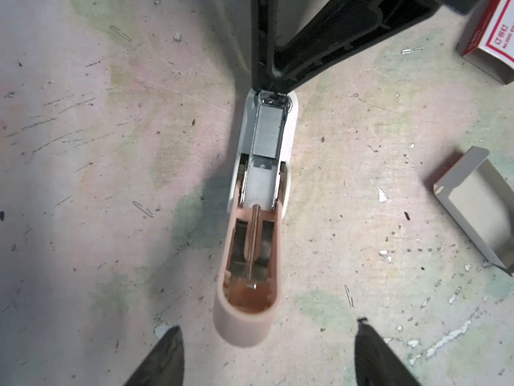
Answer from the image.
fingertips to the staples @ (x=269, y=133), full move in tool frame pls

Right 0.002 metres, up 0.037 metres, forward 0.075 metres.

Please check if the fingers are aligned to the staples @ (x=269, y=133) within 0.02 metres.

No.

